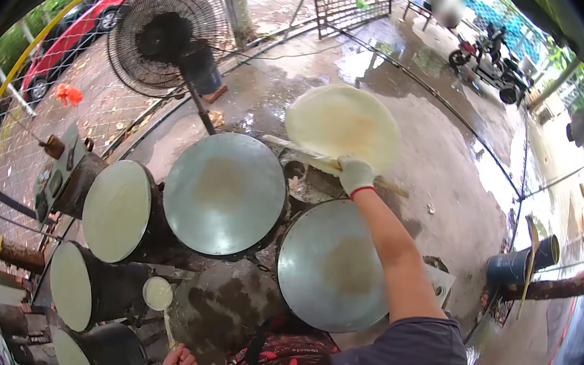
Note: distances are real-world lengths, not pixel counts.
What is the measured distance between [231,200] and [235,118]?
1334mm

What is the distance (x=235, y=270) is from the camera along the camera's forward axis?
1.30 meters

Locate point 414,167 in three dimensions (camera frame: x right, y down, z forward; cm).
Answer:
(103.3, -13.9, 166.3)

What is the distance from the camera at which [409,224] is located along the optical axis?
1428 millimetres

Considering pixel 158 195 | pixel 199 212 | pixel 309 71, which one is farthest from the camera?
pixel 309 71

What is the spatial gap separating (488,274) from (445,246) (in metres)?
0.76

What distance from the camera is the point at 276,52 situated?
209.5 centimetres

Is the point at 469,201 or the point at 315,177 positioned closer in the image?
the point at 315,177

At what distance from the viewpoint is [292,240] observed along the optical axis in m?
0.60

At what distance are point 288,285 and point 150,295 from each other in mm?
400

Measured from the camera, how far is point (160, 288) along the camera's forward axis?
1.551 feet

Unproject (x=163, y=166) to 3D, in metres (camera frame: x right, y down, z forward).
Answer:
(-1.058, -0.145, 1.593)

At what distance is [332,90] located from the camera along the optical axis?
0.74m

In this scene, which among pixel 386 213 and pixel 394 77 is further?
pixel 394 77

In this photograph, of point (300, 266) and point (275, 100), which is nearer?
point (300, 266)

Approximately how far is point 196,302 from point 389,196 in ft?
5.07

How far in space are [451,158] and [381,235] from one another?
1983 mm

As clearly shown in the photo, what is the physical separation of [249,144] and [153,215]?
40.5 centimetres

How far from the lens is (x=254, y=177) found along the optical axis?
0.65m

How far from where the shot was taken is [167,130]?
5.653ft

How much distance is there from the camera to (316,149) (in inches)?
25.21

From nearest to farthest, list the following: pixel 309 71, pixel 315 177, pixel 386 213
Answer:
pixel 386 213, pixel 315 177, pixel 309 71

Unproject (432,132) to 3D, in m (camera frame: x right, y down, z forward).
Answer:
(1.371, -0.505, 1.799)
